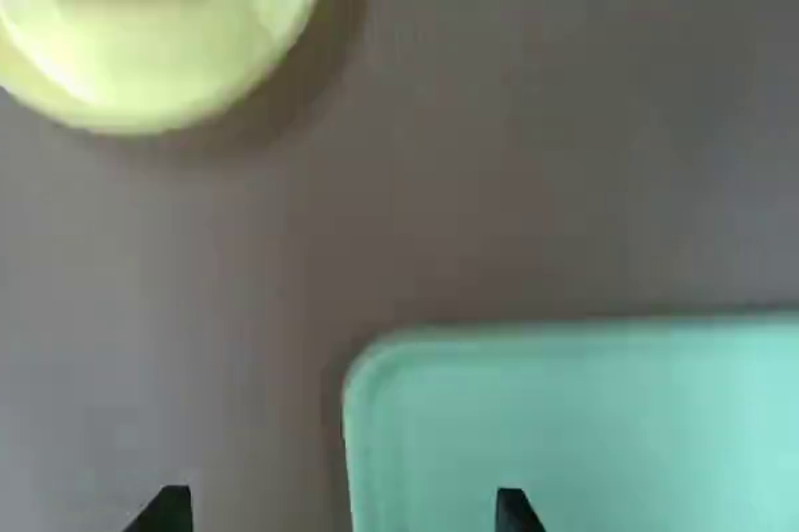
Prompt: how far in front of the tool tip is the green tray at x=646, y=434, along the approach
A. 8.2 centimetres B. 16.0 centimetres
Response: A. 8.2 centimetres

Prompt: how far r the fingers from the yellow plate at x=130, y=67
A. 10.8 centimetres B. 21.2 centimetres C. 5.5 centimetres
Response: B. 21.2 centimetres

